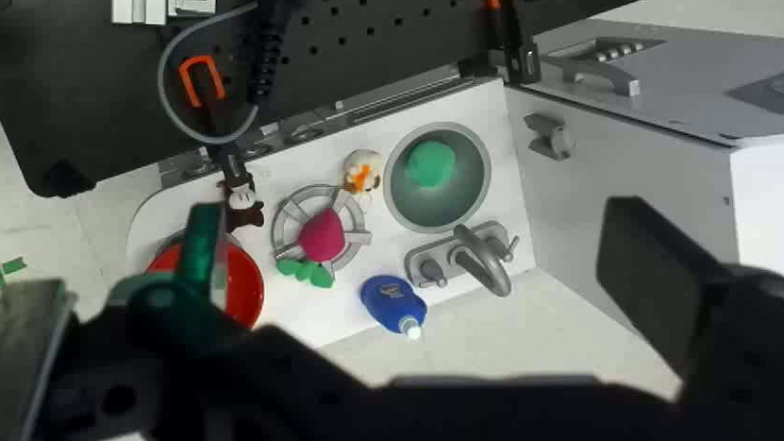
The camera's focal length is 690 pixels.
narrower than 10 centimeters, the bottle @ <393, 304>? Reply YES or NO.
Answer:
YES
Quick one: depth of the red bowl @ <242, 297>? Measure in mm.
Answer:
~913 millimeters
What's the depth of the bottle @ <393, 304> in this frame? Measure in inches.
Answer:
~37.6 inches
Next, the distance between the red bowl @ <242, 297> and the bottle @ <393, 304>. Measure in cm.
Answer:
~21.0 centimeters
